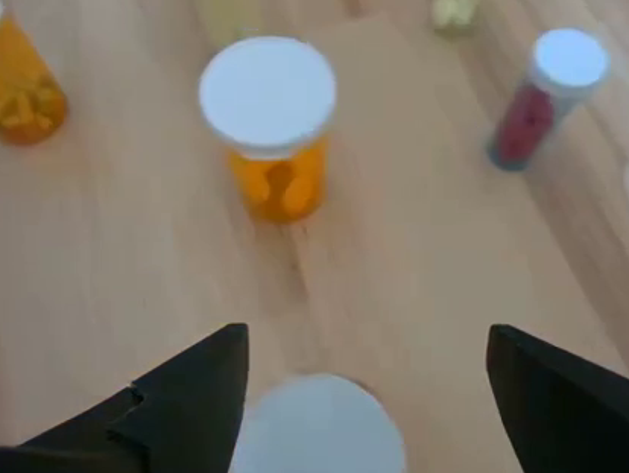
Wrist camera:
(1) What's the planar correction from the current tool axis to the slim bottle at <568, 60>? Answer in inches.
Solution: The gripper should go 2.9 in right and 2.4 in up.
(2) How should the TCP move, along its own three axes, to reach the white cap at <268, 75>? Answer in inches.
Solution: Measured from the fingertips in the gripper's frame, the white cap at <268, 75> lies 1.2 in left, 2.2 in up and 3.0 in forward.
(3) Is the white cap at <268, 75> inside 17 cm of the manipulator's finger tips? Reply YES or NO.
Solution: YES
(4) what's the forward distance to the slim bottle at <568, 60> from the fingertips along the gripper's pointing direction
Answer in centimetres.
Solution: Approximately 9.0 cm.
